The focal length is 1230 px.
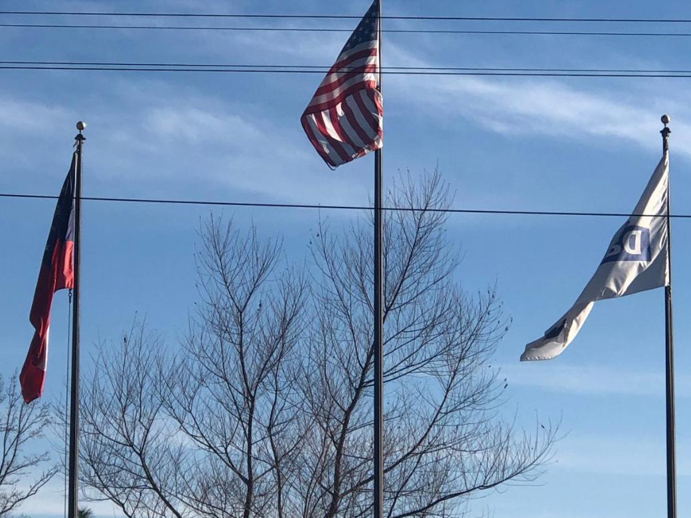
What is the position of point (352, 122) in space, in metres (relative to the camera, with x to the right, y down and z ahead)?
(0.08, -1.54, 13.89)

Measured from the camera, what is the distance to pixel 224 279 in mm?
21905

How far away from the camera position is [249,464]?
1990 centimetres

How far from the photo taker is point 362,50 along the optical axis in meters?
14.2

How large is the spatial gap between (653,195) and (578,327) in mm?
2027

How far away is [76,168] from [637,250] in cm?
719

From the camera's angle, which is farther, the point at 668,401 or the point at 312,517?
the point at 312,517

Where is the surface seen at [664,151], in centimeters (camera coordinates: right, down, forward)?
(401, -135, 1554)

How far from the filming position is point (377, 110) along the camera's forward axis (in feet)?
45.6

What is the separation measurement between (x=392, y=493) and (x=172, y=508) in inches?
139

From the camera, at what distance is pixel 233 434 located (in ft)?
66.4

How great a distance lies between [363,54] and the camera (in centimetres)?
1414

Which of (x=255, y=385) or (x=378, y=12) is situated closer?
(x=378, y=12)

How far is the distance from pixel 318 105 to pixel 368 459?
7703 mm

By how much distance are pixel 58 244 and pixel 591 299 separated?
22.1ft

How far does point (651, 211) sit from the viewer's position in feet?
49.9

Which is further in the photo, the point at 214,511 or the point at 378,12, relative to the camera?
the point at 214,511

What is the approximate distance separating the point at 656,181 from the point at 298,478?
7788mm

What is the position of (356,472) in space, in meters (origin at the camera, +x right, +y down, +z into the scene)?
(0.17, 3.42, 19.79)

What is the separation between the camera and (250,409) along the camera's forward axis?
20.4 metres

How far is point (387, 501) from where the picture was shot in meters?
19.8
